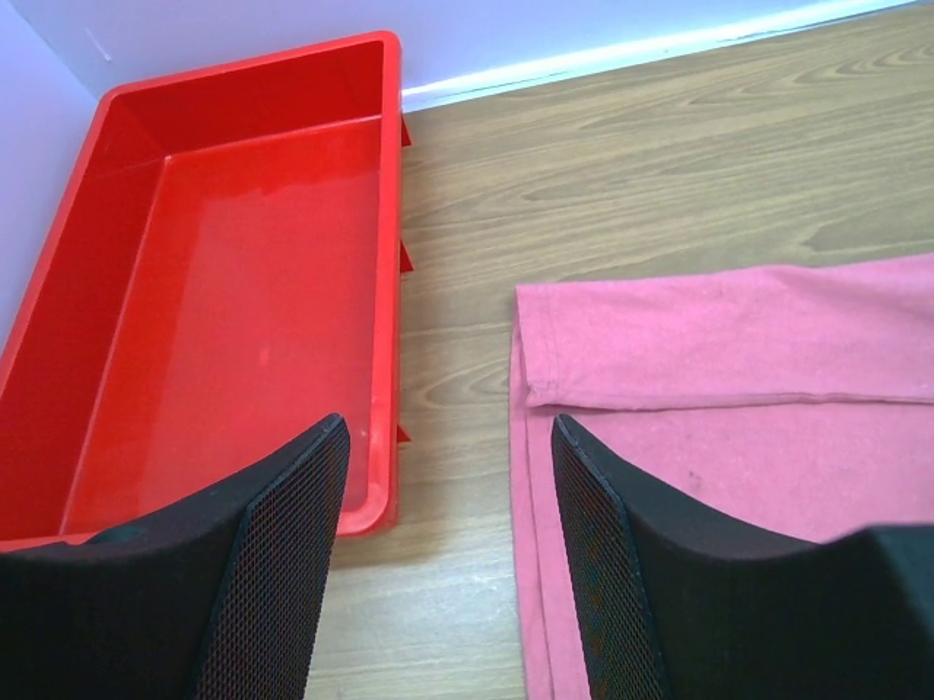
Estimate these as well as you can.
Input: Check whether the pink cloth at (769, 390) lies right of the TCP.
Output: Yes
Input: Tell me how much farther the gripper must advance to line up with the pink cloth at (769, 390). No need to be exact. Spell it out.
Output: Six inches
